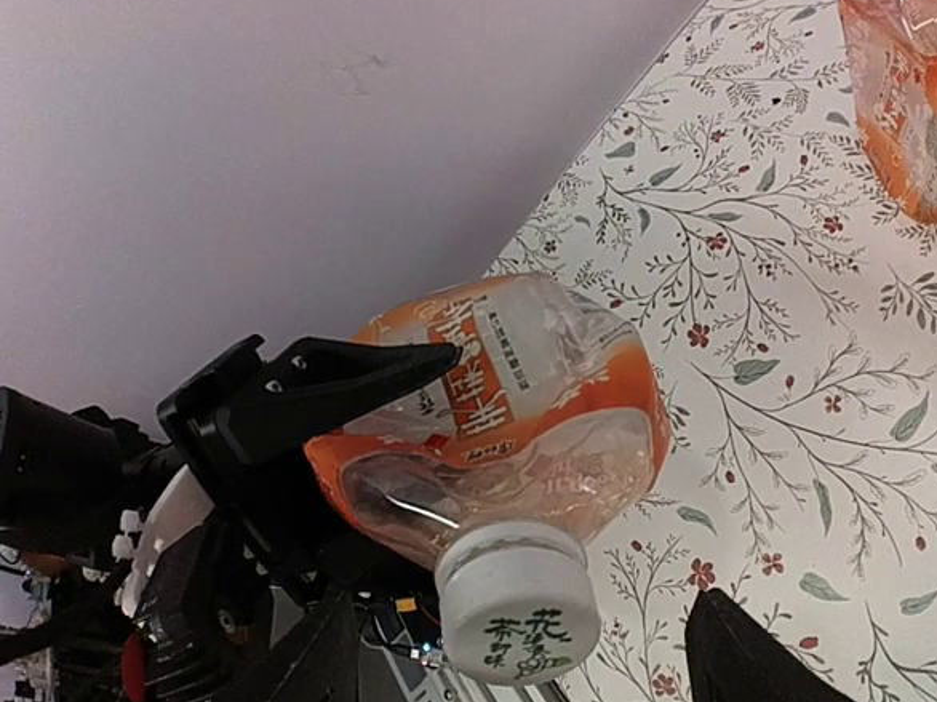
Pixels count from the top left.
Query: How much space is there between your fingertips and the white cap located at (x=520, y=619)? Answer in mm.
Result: approximately 11 mm
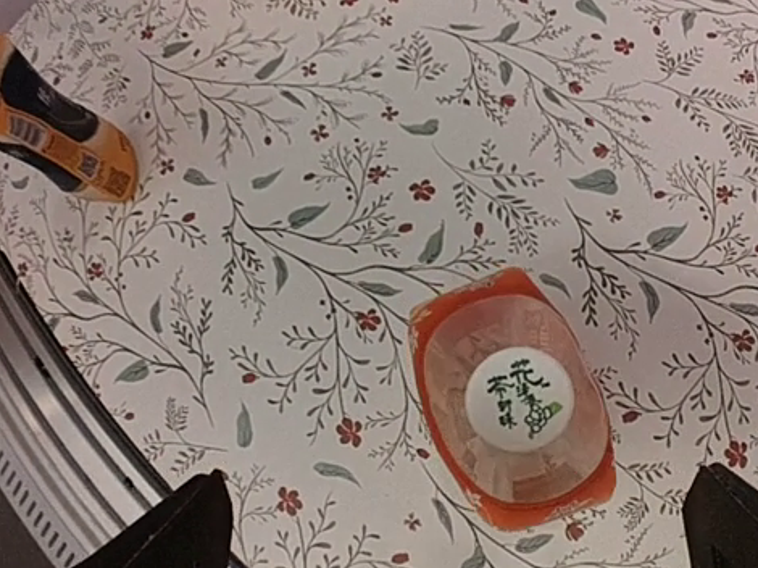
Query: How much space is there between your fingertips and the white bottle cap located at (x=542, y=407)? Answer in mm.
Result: approximately 65 mm
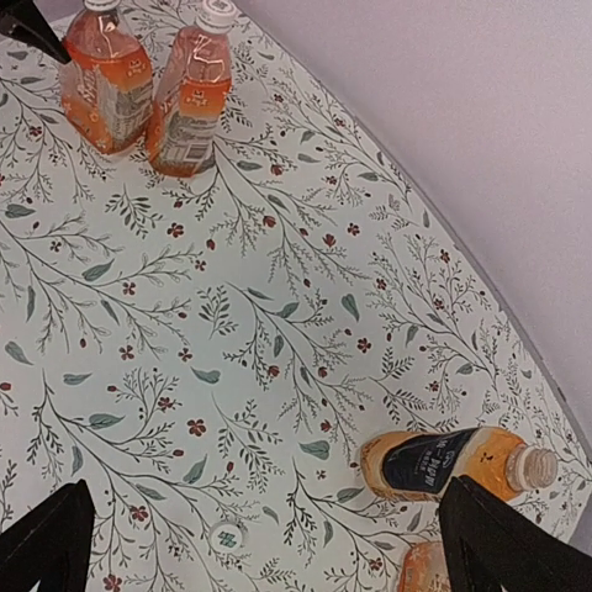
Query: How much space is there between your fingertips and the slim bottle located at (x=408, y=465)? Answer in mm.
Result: approximately 281 mm
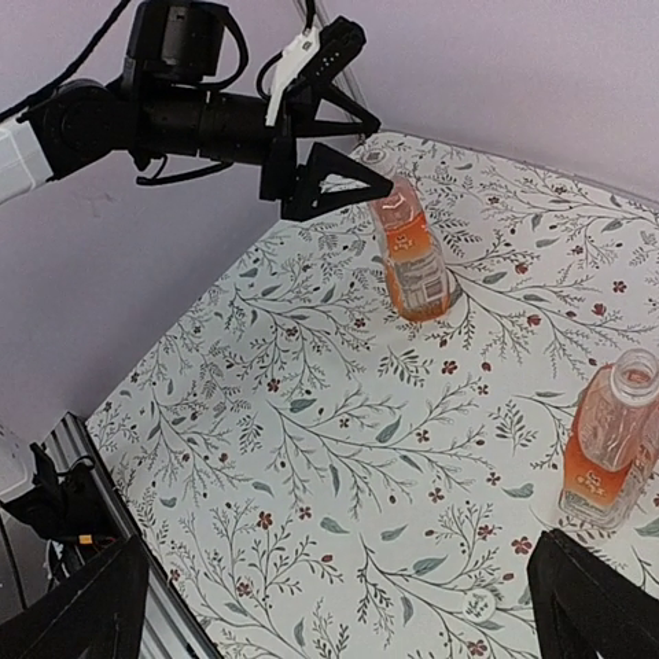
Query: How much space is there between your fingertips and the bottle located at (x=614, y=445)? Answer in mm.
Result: approximately 209 mm
